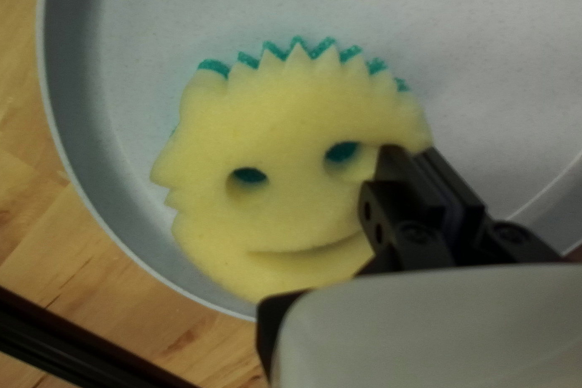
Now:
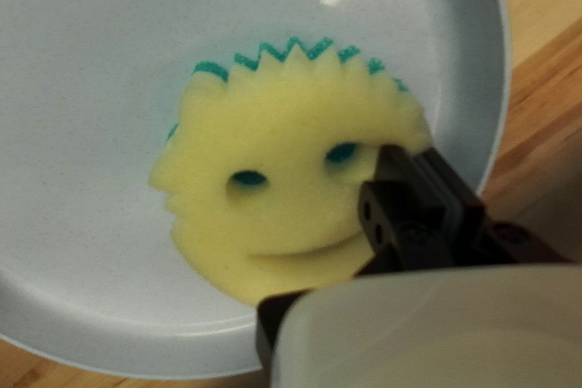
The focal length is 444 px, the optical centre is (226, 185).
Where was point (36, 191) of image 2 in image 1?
hidden
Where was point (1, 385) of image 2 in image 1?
[156, 349]
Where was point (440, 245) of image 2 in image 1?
on the gripper
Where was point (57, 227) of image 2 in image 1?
hidden
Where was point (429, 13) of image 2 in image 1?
out of view
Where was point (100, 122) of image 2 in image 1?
hidden
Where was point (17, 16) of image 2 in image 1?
out of view
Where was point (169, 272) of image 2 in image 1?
hidden
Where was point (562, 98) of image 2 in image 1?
out of view
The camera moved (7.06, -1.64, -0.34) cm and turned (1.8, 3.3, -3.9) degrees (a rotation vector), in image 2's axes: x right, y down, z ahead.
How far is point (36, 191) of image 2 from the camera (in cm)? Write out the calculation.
Match in image 1: hidden, so can't triangulate
Estimated depth: about 19.8 cm
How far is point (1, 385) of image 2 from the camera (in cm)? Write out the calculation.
Match in image 1: (156, 349)
Lens distortion: small
Corrected for the turn = (156, 349) rotated by (-1.8, -3.3, 3.9) degrees = (117, 361)
Shift in x = 117 - 1 = 116 px
Pixels from centre = 117 - 226 = -109 px
Depth = (focal length * move right - pixels from centre * move ahead) / shift = (444 * 7.06 - (-109) * (-0.34)) / 116 = (3134.64 - 37.06) / 116 = 3097.58 / 116 = 26.7 cm
